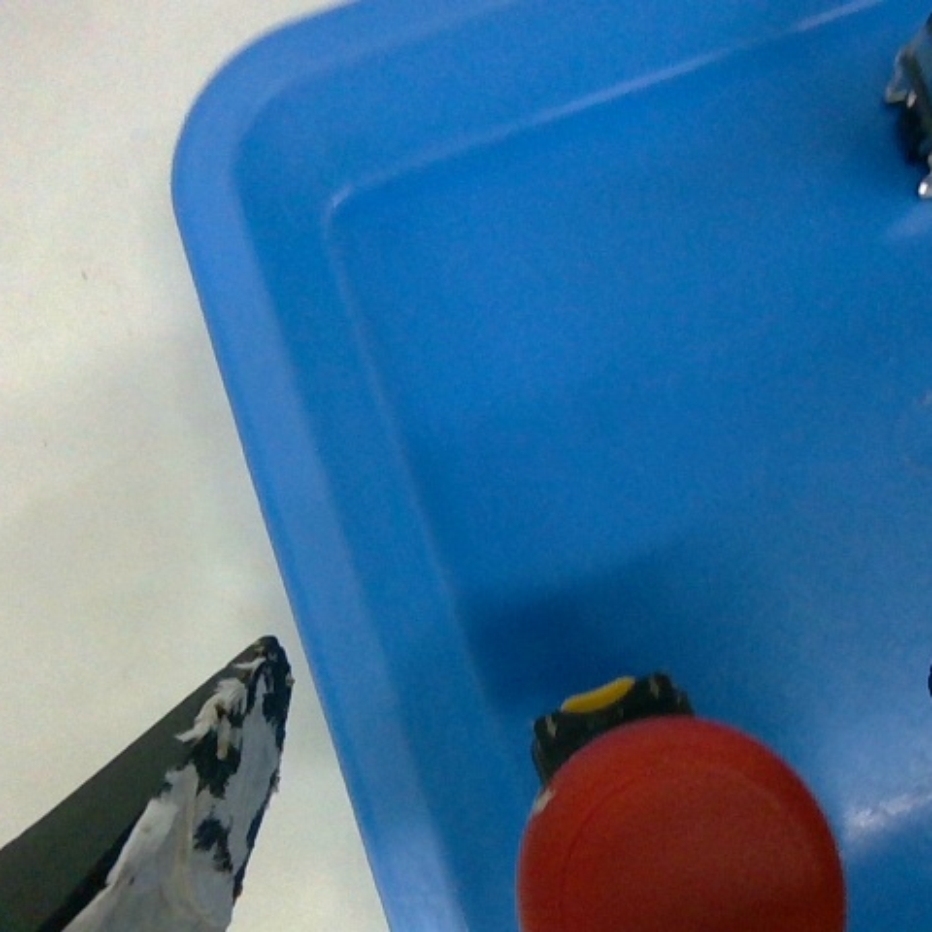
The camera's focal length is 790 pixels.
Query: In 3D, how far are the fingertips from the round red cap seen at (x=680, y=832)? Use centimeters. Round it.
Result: 2
